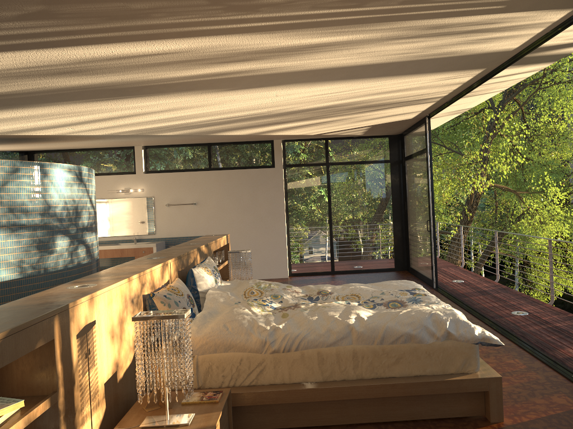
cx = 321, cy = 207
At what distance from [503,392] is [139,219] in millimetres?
7063

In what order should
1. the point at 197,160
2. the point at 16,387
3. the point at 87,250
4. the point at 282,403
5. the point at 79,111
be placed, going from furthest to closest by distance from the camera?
the point at 197,160 > the point at 87,250 > the point at 79,111 > the point at 282,403 > the point at 16,387

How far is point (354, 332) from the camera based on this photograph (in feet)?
9.89

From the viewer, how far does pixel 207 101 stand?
11.6 ft

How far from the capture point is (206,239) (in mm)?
5648

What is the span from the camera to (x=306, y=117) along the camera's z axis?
5.04 metres

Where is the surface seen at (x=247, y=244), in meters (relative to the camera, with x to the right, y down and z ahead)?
(-1.32, 0.67, 8.82)

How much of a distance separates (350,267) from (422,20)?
666 cm

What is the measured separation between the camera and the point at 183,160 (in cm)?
885

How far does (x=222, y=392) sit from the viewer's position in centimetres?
266

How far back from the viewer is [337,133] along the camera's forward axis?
6939 millimetres

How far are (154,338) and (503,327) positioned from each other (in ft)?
12.3

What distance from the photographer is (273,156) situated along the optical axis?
8897mm

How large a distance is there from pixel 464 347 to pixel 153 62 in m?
2.37

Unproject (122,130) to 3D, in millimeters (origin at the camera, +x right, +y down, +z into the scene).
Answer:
(-1559, -602, 3878)

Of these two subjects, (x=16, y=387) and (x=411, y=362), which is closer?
(x=16, y=387)

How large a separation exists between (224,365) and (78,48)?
187cm

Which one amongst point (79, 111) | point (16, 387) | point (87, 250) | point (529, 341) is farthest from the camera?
point (529, 341)

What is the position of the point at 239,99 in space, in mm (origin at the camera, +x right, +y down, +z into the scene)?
(-601, -795, 3637)

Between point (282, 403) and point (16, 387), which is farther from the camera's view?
point (282, 403)

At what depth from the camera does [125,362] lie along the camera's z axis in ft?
8.69

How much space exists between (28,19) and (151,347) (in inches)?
56.7

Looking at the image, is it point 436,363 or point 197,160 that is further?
point 197,160
